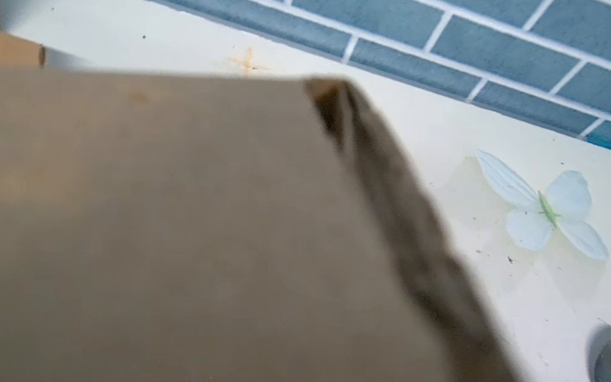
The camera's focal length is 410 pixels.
Q1. Can you tell how far the point at (50,32) is from the camera?
A. 0.29 m
B. 0.19 m
A1. A

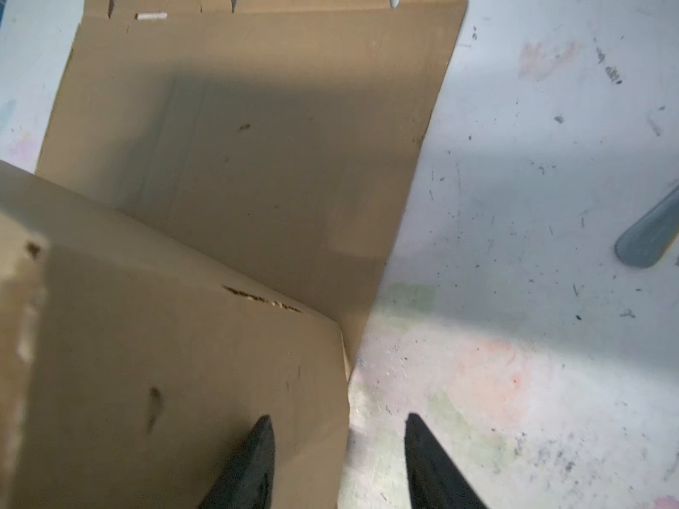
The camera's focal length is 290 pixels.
Q2. Can you tell how far the point at (541,348) is from the camera?
A. 0.16 m
B. 0.29 m
A2. A

